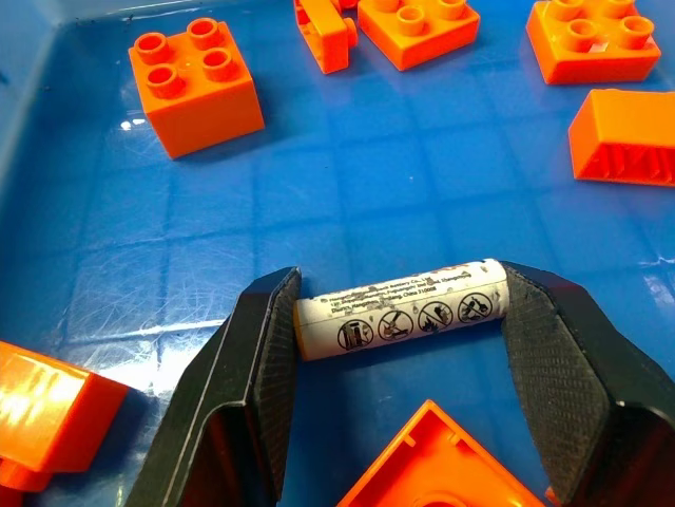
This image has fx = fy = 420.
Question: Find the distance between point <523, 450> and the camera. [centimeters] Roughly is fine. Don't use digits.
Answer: Nine centimetres.

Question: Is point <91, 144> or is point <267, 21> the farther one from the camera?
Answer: Point <267, 21>.

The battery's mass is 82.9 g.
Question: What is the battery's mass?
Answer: 82.9 g

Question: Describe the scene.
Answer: A gripper with two dark, textured jaws is holding a worn white battery by its ends over a blue plastic surface. Several bright orange toy bricks lie scattered around it.

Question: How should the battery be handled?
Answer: Hold it gently but firmly by its ends, without crushing or puncturing it.

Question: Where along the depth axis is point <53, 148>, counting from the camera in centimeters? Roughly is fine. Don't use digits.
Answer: Thirteen centimetres.

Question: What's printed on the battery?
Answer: It has small lines of black text above a row of four round black warning symbols.

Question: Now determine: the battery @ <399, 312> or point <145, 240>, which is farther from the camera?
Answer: Point <145, 240>.

